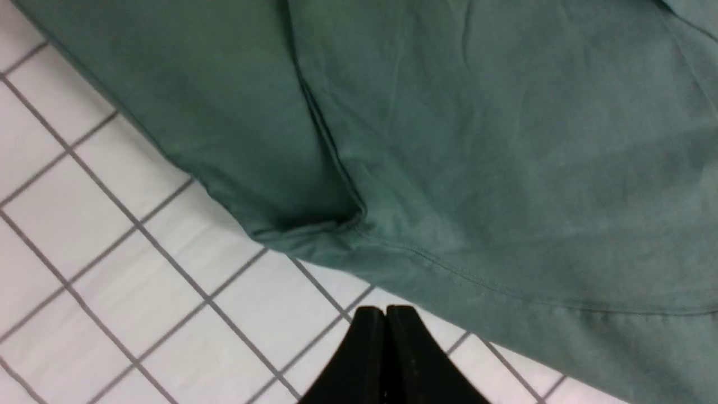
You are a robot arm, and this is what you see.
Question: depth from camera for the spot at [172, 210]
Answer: The camera is 24.3 cm from the spot at [172, 210].

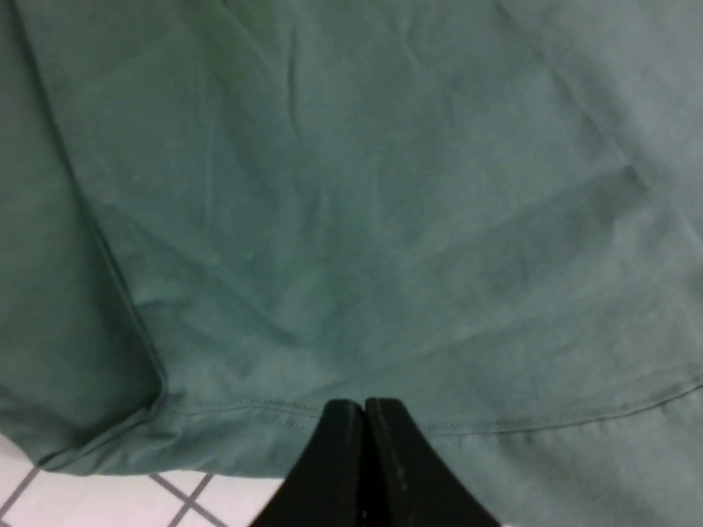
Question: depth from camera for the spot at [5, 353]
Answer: The camera is 23.1 cm from the spot at [5, 353].

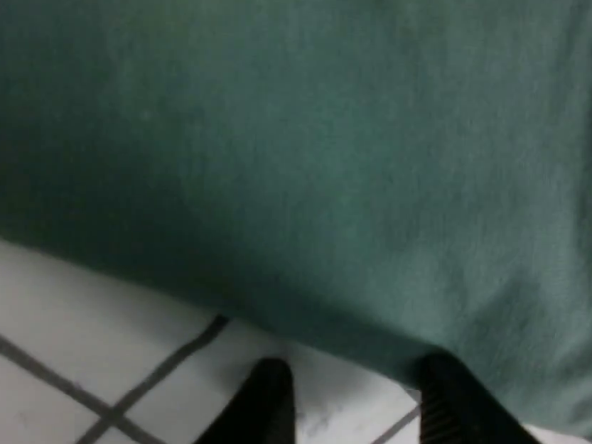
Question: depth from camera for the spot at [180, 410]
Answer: The camera is 11.2 cm from the spot at [180, 410].

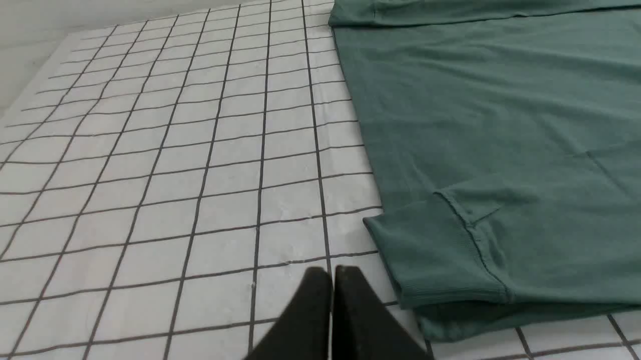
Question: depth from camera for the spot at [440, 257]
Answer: The camera is 26.7 cm from the spot at [440, 257].

